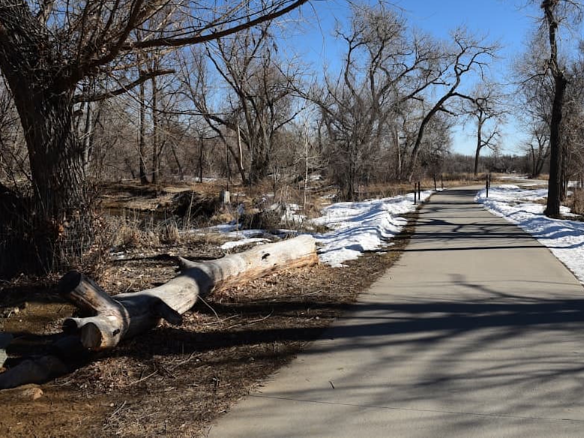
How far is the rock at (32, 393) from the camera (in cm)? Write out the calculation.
Opposite edges: (18, 395), (43, 392)
True size ~ 18.6 cm
Size in pixels = sqrt((43 - 18)**2 + (395 - 392)**2) = 25 px
Focal length ~ 520 px
Distance = focal length * true size / size in pixels = 520 * 18.6 / 25 = 386.9 cm
